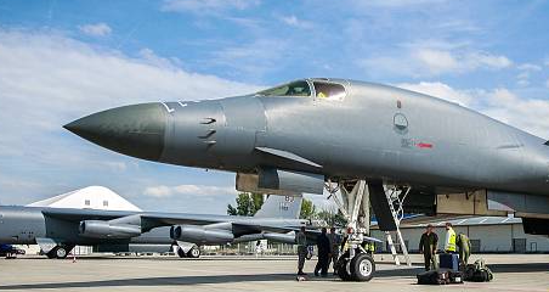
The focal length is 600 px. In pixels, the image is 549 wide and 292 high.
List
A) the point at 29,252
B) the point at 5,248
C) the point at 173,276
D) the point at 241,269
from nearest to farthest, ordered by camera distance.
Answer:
the point at 173,276
the point at 241,269
the point at 5,248
the point at 29,252

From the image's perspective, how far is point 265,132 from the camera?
32.7ft

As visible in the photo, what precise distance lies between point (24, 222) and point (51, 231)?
1.82m

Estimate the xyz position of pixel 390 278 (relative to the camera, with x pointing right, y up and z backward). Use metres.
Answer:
(2.44, -2.78, -12.40)

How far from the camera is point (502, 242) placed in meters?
50.8

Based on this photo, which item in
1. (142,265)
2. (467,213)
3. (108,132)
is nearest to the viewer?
(108,132)

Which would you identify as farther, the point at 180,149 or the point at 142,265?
the point at 142,265

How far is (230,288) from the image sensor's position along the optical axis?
10.4 metres

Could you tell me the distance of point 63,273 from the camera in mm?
18429

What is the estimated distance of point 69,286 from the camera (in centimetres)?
1196

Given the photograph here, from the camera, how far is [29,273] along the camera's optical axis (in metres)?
18.6

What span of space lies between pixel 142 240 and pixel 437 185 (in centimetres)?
3139

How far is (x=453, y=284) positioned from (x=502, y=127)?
14.0 feet

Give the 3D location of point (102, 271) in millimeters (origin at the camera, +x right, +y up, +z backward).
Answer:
(-5207, -3865, -19279)

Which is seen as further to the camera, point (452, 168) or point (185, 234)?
point (185, 234)

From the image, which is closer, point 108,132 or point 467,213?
point 108,132

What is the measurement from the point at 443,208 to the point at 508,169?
1664 mm

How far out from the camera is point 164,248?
154ft

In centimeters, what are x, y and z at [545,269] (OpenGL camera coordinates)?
(745, -340, -1567)

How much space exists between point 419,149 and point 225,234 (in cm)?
2717

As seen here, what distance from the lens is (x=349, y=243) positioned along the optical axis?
37.7ft

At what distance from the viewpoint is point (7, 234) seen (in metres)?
36.9

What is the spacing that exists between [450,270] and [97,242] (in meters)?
31.9
